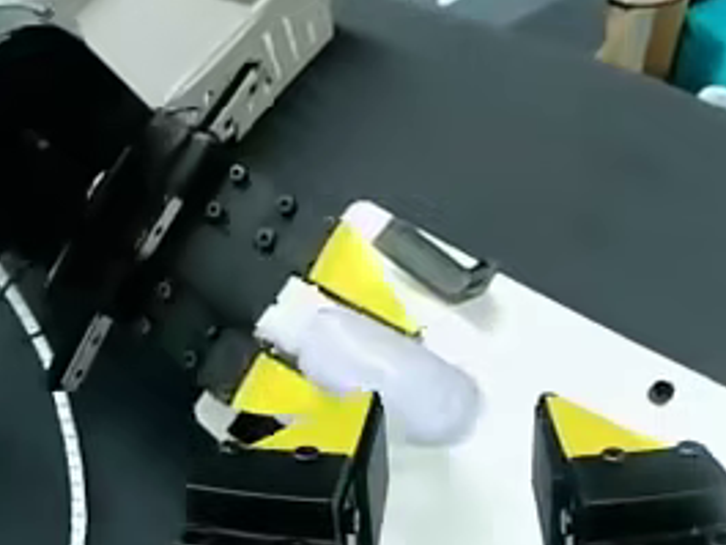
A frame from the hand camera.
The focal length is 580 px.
Tell me the distance from the camera to the case near (x=373, y=357). Answer: ~147 mm
Tell me the distance from the camera to the surface at (x=647, y=157). Answer: ~322 mm
Tell me the distance from the camera to the surface at (x=23, y=15). Answer: ~135 mm
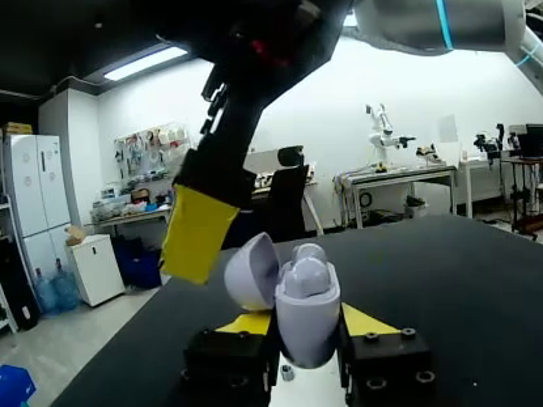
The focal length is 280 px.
Tell me the distance from the camera to the earbud case near (x=309, y=306). Answer: ~87 mm
Tell me the distance from the camera to the surface at (x=80, y=221). Answer: ~2835 mm
Tell me the distance from the camera to the surface at (x=155, y=206). Answer: ~2841 mm
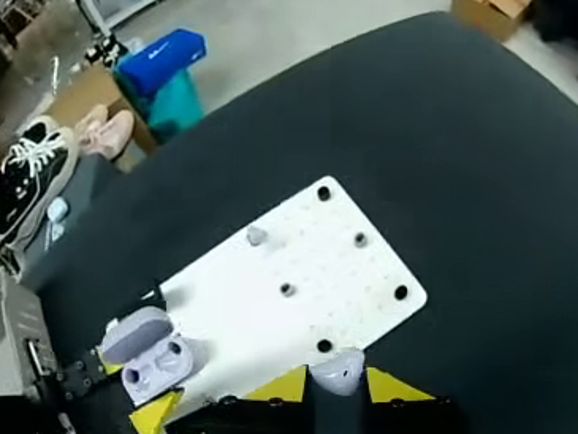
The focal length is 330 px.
Tell me the distance from the camera to the surface at (x=113, y=129). Answer: ~778 mm
Tell me the distance from the camera to the surface at (x=529, y=129). Answer: ~328 mm
Tell me the distance from the camera to the surface at (x=224, y=22). Answer: ~1962 mm
